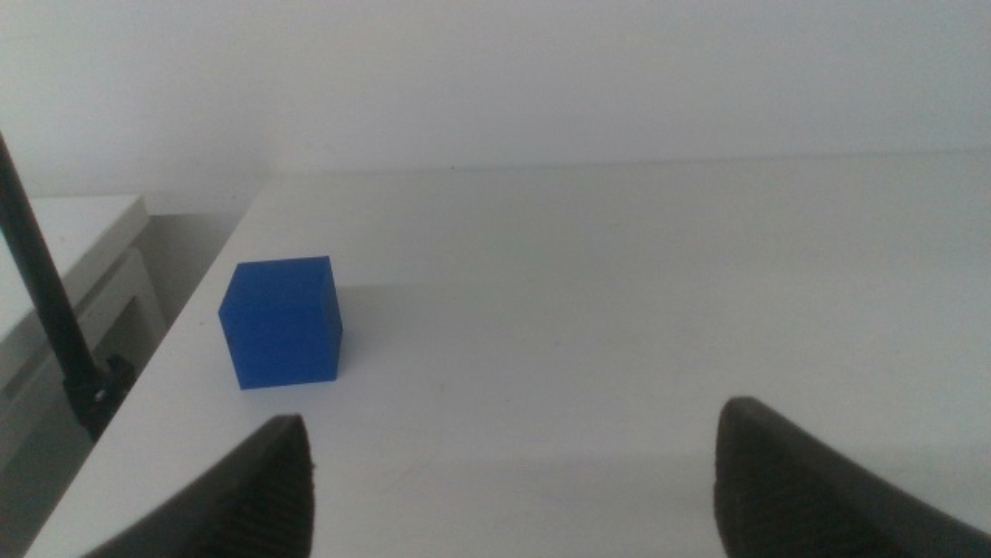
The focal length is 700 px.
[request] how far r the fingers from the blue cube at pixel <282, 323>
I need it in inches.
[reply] 10.7 inches
